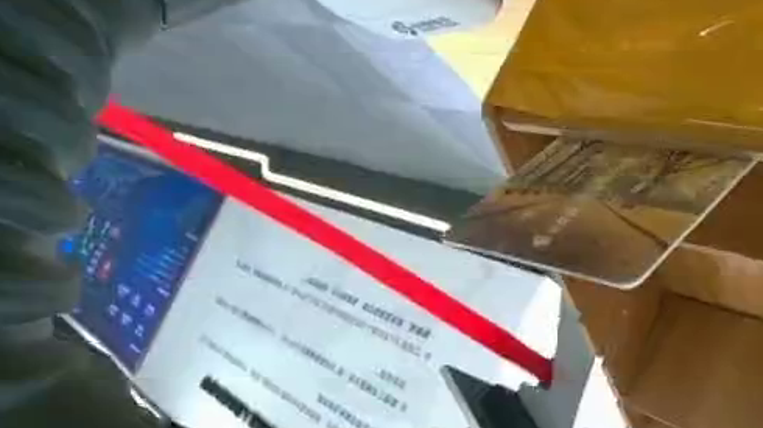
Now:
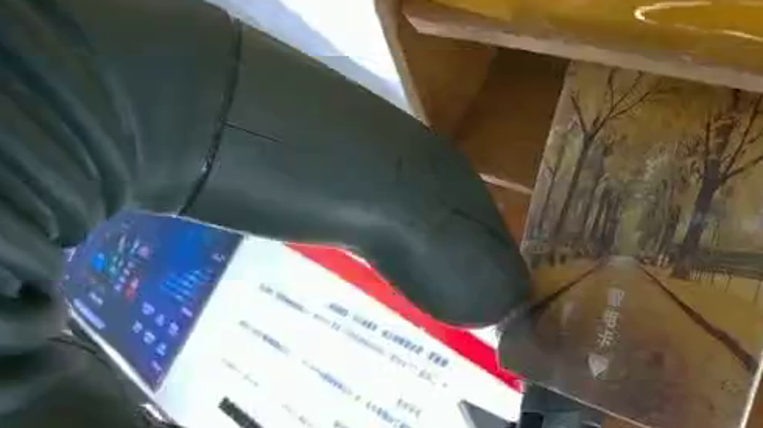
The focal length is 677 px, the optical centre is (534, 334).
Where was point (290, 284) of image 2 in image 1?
[267, 259]
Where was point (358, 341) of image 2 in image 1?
[338, 315]
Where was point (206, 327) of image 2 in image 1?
[182, 306]
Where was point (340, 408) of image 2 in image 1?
[322, 382]
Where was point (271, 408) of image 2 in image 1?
[253, 385]
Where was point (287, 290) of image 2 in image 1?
[264, 266]
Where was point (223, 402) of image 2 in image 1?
[205, 381]
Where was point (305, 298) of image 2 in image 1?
[283, 273]
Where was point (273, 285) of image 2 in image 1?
[249, 262]
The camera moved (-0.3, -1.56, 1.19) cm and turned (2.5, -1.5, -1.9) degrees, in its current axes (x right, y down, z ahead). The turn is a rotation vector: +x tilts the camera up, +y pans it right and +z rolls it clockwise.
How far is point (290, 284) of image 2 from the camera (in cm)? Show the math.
Same point in image 1: (267, 259)
Lens distortion: small
With the camera's turn undone = (267, 259) rotated by (-2.5, 1.5, 1.9) degrees = (290, 281)
Shift in y = 281 − 284 = -3 px, too small to triangulate
Depth by eye ≈ 438.9 cm
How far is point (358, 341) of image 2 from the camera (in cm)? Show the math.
Same point in image 1: (338, 315)
Lens distortion: small
With the camera's turn undone = (338, 315) rotated by (-2.5, 1.5, 1.9) degrees = (357, 338)
Shift in y = 338 − 341 = -3 px, too small to triangulate
Depth by eye ≈ 386.1 cm
